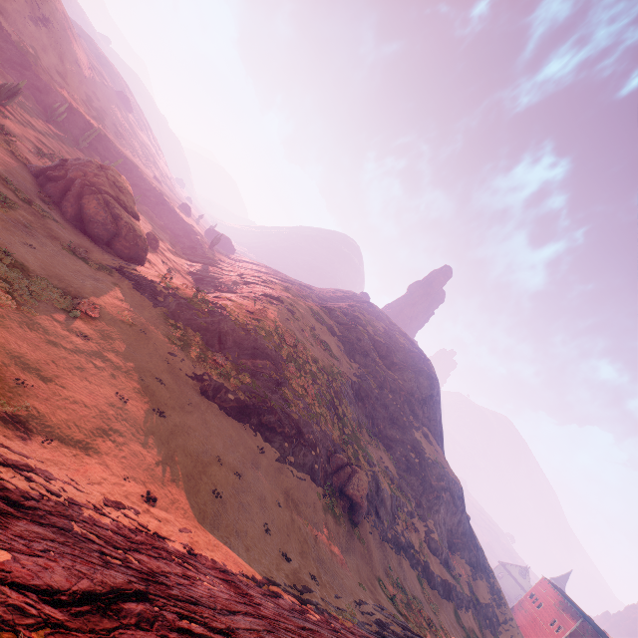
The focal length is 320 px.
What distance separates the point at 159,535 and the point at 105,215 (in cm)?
2528

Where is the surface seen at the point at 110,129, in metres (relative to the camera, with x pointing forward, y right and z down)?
(67.81, -44.40, -40.37)

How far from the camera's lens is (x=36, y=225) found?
66.3 ft

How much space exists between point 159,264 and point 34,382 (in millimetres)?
31265

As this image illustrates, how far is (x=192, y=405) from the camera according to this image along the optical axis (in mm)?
19703

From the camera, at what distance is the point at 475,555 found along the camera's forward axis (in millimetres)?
48312

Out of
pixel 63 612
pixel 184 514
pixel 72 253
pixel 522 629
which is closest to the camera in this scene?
pixel 63 612

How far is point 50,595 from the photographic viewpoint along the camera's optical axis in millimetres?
4156

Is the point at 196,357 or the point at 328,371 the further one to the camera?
the point at 328,371

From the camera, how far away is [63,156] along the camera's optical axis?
1582 inches

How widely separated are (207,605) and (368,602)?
17536mm

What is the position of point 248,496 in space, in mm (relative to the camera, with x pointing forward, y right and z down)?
(17609, -3880, 9823)

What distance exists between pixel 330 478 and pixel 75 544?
2372 cm

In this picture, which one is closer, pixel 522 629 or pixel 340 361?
pixel 340 361

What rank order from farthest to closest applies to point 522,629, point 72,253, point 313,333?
1. point 522,629
2. point 313,333
3. point 72,253

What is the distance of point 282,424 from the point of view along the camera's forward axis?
83.9 ft

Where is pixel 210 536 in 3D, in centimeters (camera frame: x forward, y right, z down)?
(1265, -429, 864)

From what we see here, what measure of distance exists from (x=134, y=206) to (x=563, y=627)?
89044 mm

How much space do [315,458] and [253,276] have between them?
37441 millimetres

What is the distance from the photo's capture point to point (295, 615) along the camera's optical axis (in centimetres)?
1021

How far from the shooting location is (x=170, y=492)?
1295 cm

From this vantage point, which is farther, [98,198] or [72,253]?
[98,198]

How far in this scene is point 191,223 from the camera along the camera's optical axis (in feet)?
239
